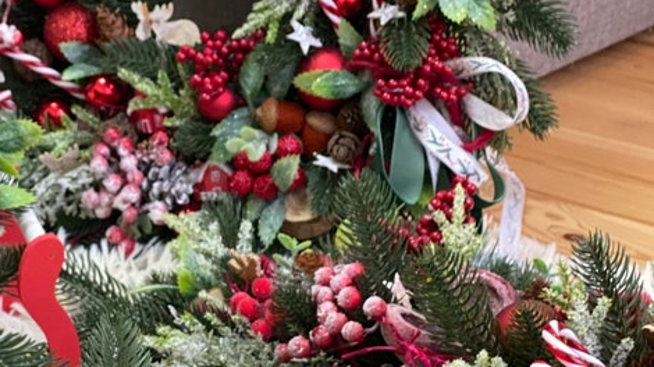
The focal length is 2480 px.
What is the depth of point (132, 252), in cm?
163.0
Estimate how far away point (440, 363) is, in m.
1.268
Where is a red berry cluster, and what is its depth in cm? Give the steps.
Position in the image: (412, 78)
Endpoints: (348, 67), (468, 82)
Size in the image = sqrt((468 - 348)**2 + (82 - 67)**2) = 121 px
Real size ~ 7.4 cm
Distance from the camera = focal length * real size / size in the image = 2480 * 7.4 / 121 = 151.7 cm
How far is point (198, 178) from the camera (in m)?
1.618
